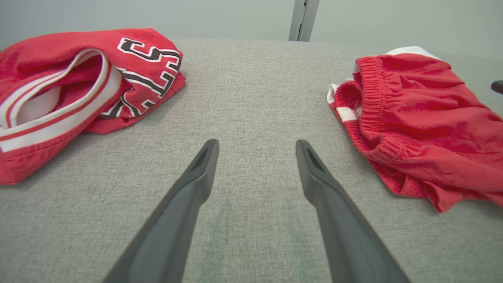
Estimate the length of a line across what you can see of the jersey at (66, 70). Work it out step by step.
Actual span ≈ 9.5 cm
Edge pixels: (48, 34), (98, 133)
Apparent span = √((98 − 48)² + (133 − 34)²) = 111 px
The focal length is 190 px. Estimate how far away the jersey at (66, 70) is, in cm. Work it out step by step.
Distance from the camera = focal length × actual span / apparent span = 190 × 9.5 / 111 = 16.3 cm
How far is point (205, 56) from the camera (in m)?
0.29
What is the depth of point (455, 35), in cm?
68.8
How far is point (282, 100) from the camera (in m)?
0.22
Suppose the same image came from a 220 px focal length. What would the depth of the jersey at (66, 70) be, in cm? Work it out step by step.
Distance from the camera = focal length × actual span / apparent span = 220 × 9.5 / 111 = 18.8 cm
